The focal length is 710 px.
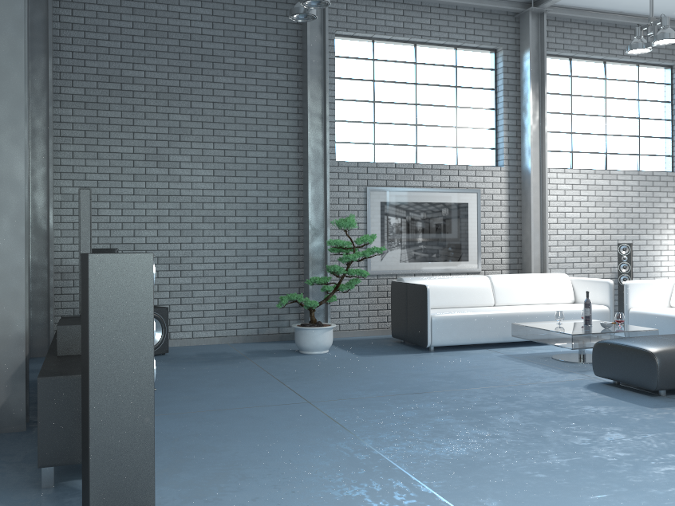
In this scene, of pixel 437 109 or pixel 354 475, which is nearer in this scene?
pixel 354 475

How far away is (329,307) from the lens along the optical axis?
769 cm

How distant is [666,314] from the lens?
690 centimetres

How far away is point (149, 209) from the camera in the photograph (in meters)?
7.34

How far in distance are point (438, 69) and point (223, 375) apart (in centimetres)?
485

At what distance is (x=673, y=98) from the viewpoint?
9771 millimetres

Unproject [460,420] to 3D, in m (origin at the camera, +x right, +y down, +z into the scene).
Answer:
(0.74, 1.01, 4.29)

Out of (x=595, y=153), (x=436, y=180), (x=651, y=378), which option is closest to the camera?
(x=651, y=378)

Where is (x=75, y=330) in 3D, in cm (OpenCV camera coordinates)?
(-138, 41, 371)

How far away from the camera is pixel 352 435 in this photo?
3972 mm

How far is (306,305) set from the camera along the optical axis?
679 centimetres

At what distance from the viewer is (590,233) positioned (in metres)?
9.18

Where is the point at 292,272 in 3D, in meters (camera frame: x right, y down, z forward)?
(-0.50, 0.22, 7.86)

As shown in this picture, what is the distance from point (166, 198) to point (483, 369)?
12.1 ft

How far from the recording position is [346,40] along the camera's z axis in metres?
8.25

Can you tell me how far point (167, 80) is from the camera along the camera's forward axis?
24.2 ft

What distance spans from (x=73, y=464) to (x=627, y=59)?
867 cm

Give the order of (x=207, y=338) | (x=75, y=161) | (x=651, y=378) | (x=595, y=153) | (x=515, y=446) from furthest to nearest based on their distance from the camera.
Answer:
(x=595, y=153), (x=207, y=338), (x=75, y=161), (x=651, y=378), (x=515, y=446)

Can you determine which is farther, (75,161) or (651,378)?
(75,161)

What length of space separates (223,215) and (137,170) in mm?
996

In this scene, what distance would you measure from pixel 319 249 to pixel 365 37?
2.61m

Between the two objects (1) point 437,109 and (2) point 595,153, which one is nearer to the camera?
(1) point 437,109

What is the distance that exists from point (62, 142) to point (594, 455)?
18.8ft
